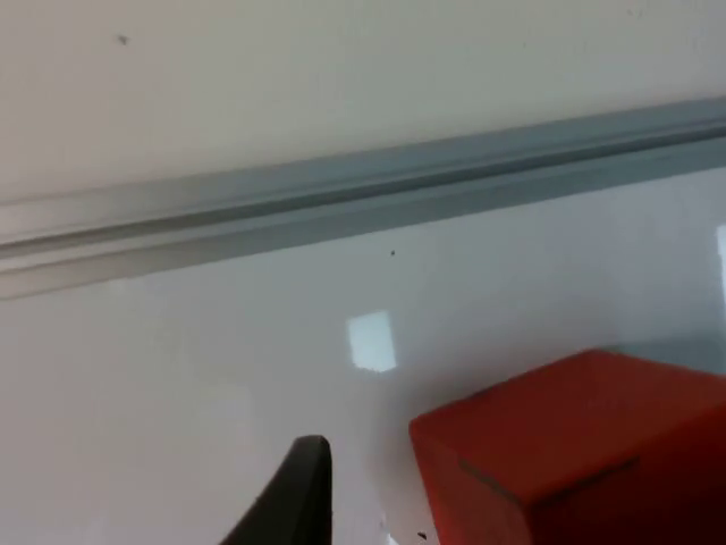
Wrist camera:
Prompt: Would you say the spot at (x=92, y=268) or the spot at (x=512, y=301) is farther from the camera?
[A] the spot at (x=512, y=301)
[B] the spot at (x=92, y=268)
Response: A

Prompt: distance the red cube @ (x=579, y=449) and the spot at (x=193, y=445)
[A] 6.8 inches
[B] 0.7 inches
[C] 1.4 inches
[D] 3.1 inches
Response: D

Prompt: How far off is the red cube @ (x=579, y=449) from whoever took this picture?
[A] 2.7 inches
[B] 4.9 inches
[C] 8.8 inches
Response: B

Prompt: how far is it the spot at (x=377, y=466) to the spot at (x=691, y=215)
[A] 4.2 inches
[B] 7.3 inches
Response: A

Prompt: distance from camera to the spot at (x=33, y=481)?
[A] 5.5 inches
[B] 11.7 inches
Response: A

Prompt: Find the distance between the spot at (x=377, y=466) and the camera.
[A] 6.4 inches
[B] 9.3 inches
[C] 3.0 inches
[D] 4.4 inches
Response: A

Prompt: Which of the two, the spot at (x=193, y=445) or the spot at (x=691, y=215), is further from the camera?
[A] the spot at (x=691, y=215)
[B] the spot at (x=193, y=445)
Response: A

